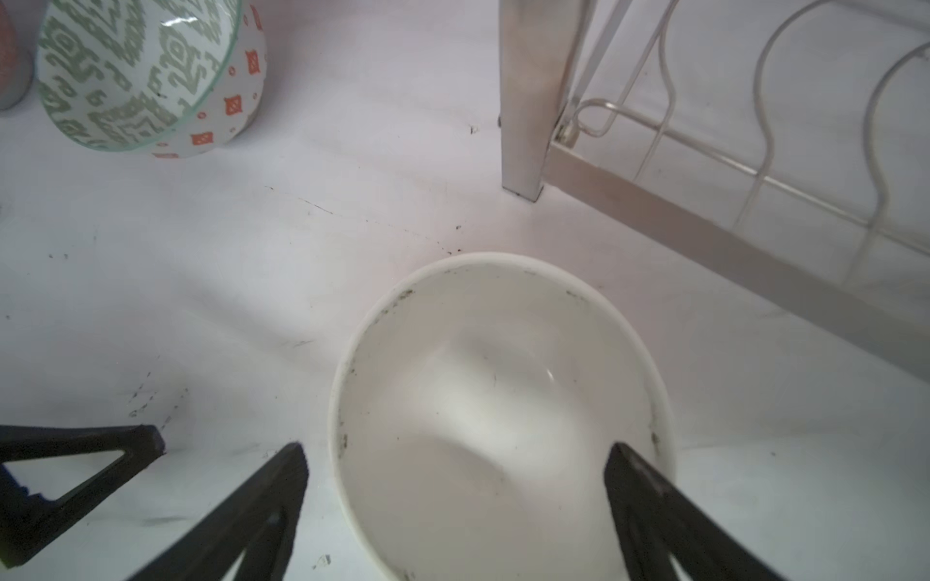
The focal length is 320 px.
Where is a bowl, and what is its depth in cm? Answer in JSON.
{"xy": [495, 376], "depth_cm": 16.7}
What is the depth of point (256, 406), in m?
0.186
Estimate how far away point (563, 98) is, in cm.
9.2
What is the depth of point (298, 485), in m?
0.091
